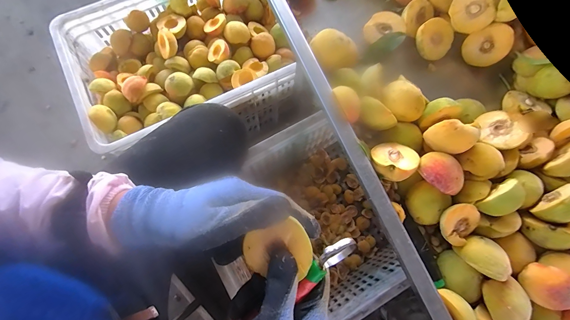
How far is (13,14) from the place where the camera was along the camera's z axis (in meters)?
1.032

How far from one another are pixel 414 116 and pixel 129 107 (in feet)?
1.942

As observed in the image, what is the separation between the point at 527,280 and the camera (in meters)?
0.334

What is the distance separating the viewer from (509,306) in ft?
1.065

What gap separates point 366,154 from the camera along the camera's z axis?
14.17 inches

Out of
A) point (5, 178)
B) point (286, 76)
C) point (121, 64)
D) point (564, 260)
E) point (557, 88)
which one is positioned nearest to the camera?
point (5, 178)

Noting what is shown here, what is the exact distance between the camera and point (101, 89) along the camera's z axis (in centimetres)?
63.1

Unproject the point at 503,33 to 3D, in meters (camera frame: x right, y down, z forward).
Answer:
(0.336, -0.195, 0.423)

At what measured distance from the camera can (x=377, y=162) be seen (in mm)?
361

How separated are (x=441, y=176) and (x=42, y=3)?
1449 mm

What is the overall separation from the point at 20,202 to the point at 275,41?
24.52 inches

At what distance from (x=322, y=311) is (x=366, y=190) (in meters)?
0.164

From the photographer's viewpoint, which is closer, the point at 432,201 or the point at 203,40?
the point at 432,201

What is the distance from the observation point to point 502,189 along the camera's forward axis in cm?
33.9

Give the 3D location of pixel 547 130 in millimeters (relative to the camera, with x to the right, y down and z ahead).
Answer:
(385, -43, 404)

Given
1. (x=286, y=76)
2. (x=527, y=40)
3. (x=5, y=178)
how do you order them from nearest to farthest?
(x=5, y=178) < (x=527, y=40) < (x=286, y=76)

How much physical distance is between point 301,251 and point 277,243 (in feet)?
0.069

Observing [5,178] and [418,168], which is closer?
[5,178]

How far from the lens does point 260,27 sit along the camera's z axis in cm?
71.9

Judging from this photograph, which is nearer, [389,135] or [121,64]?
[389,135]

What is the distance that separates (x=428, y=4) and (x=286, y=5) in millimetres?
238

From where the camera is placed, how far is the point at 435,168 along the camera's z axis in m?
0.339

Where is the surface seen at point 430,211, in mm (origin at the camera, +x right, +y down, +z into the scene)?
(189, 66, 356)
